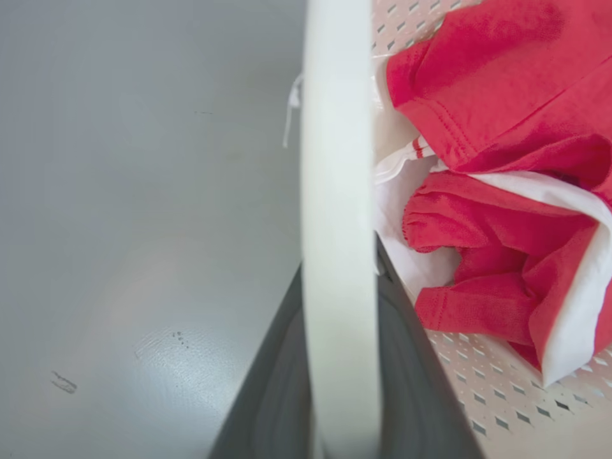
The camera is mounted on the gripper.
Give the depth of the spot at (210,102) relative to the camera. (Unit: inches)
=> Its depth is about 8.1 in.
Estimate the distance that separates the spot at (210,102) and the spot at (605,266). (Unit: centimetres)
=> Just about 23.0 cm.
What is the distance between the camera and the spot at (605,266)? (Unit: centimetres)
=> I'd estimate 11.8 cm.
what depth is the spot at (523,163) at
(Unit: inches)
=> It's roughly 5.0 in from the lens.
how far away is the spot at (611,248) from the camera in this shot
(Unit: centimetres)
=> Close to 11.5 cm.
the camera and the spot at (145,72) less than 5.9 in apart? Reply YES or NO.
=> NO
